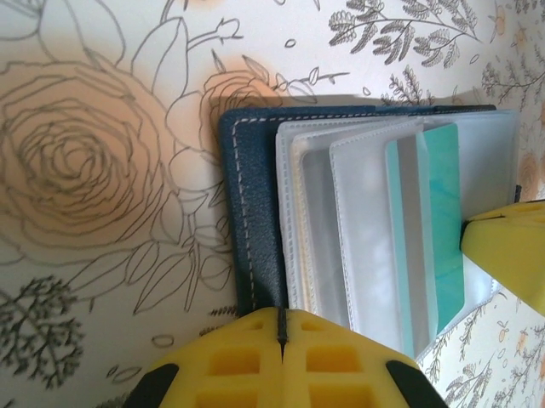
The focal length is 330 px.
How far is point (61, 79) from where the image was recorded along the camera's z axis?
6.5 cm

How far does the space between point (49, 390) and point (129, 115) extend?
0.060 metres

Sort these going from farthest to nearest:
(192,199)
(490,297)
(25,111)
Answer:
1. (490,297)
2. (192,199)
3. (25,111)

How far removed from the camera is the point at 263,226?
0.088m

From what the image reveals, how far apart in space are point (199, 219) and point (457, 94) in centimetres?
14.2

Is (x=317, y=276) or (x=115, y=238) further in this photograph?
(x=317, y=276)

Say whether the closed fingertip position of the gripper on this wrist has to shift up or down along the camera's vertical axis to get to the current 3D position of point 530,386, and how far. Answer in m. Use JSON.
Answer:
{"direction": "down", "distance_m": 0.104}

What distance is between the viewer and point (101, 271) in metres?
0.072

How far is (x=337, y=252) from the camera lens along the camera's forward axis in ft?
0.322

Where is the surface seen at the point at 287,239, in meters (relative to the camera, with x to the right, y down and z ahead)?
(0.003, 0.009, 0.089)

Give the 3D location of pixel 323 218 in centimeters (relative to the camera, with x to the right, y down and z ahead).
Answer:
(1.3, 0.4, 9.4)

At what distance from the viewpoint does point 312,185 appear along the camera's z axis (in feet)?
0.299

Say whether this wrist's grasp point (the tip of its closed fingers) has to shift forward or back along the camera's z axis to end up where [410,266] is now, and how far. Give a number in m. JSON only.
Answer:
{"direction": "forward", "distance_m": 0.026}

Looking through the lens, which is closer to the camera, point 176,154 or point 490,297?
point 176,154

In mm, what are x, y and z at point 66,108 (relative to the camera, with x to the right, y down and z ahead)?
(-42, -19, 66)

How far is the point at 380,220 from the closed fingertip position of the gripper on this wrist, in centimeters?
4.5

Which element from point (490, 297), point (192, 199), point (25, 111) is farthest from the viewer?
point (490, 297)

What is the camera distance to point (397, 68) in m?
0.129

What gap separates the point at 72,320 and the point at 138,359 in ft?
0.059

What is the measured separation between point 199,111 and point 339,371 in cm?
6.8

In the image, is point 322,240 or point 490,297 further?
point 490,297

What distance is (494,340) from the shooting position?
203 millimetres

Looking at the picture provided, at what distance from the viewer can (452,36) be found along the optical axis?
152 mm

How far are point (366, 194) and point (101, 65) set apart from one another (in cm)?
7.7

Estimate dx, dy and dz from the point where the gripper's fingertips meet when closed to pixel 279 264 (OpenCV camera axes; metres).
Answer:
(-0.001, -0.018, -0.002)

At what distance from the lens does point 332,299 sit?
9.9 centimetres
